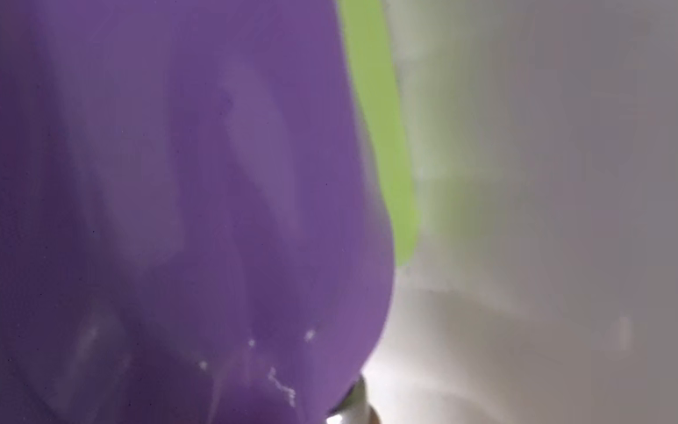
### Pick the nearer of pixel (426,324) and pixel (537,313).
It looks like pixel (537,313) is nearer.

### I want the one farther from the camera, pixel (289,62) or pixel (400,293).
Pixel (400,293) is the more distant one.

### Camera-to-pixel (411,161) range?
I'd estimate 12.2 centimetres.

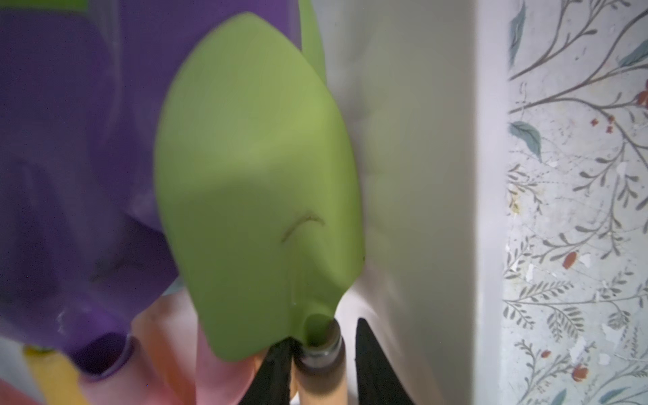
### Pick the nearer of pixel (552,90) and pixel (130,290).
It looks like pixel (130,290) is nearer.

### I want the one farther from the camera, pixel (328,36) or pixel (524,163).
Pixel (524,163) is the more distant one.

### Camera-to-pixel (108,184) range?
I'd estimate 6.4 centimetres.

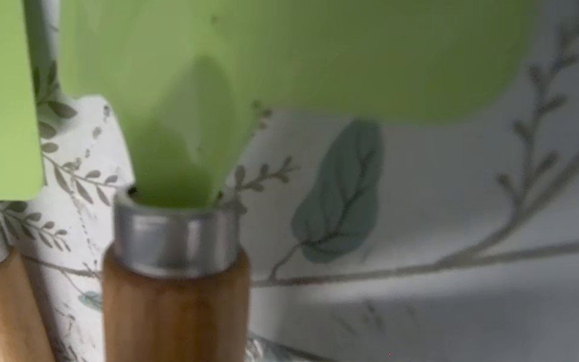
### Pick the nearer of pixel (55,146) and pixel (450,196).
It looks like pixel (450,196) is nearer.

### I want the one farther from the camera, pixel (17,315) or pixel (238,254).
Pixel (17,315) is the more distant one.

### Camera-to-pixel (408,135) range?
I'd estimate 7.7 centimetres.

